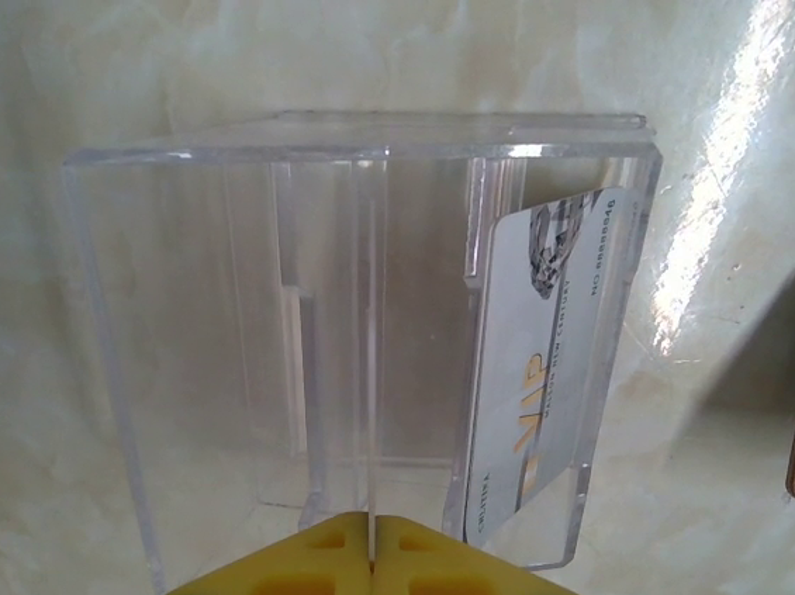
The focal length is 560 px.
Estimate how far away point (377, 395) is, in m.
0.172
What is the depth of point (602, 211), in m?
0.133
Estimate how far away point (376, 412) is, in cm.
17.5
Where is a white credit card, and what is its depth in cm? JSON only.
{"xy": [545, 267], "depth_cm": 12.1}
